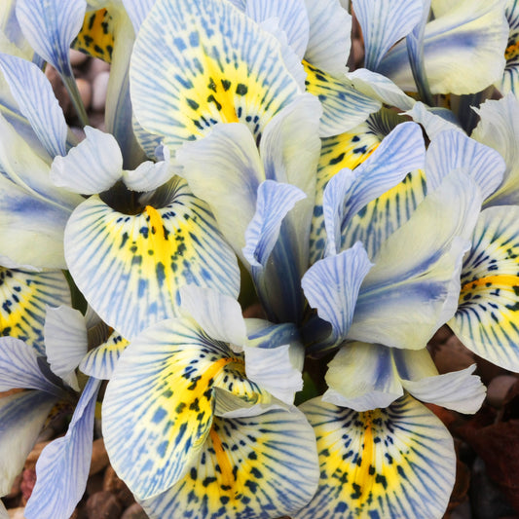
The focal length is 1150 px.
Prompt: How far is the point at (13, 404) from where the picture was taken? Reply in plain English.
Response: I'd estimate 19.3 cm.

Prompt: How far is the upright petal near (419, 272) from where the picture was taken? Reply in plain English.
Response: I'd estimate 17.2 cm.

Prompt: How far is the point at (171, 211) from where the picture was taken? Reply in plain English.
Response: I'd estimate 17.4 cm.

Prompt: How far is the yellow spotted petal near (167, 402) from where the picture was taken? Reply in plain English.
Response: I'd estimate 16.2 cm.

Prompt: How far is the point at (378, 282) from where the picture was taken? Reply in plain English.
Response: I'd estimate 17.6 cm.

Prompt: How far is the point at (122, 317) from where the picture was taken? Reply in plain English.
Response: I'd estimate 16.4 cm.

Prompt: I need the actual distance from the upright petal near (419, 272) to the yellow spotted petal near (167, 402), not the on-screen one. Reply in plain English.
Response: Somewhere around 4.2 cm.

